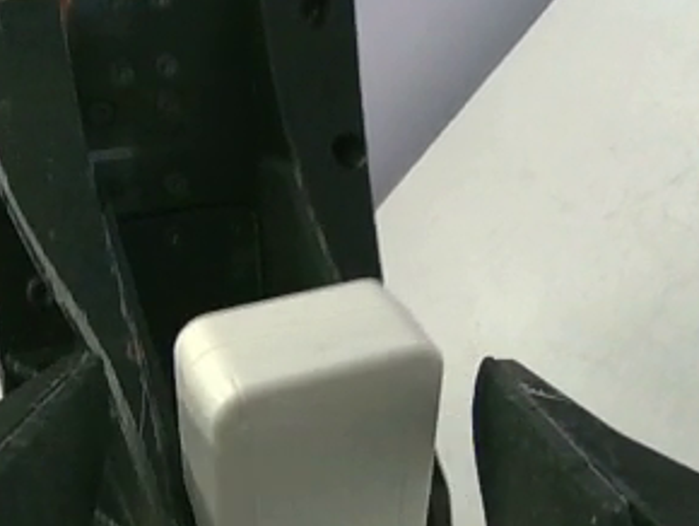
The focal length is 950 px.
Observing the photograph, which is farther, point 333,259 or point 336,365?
point 333,259

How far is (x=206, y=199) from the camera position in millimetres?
211

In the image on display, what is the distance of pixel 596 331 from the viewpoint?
0.516 metres

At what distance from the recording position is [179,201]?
20.9 centimetres

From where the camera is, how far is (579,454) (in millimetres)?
103

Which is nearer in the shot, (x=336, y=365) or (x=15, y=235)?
(x=336, y=365)

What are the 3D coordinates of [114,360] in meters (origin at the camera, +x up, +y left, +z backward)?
(-0.016, 0.039, -0.158)

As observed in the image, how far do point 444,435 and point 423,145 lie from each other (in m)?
0.337

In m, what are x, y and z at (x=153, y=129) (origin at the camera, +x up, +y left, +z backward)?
(0.029, 0.042, -0.203)

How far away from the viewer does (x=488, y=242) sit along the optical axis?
24.98 inches

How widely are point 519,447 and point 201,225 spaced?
0.356ft

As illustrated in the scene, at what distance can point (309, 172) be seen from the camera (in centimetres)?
18.9

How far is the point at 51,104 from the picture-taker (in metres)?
0.177

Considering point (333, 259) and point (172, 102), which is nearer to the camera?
point (333, 259)

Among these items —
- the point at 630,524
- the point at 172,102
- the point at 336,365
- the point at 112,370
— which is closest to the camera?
the point at 630,524

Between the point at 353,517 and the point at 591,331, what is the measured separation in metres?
0.397

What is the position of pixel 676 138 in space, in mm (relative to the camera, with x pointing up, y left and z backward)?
(71, -187, -553)

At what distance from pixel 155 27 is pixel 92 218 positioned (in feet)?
0.164

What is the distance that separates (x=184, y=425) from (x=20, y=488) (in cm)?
3.4

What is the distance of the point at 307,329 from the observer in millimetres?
132

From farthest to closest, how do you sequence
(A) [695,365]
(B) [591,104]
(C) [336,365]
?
(B) [591,104]
(A) [695,365]
(C) [336,365]

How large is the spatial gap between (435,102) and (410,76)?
1.32 inches

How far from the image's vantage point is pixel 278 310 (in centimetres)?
13.5
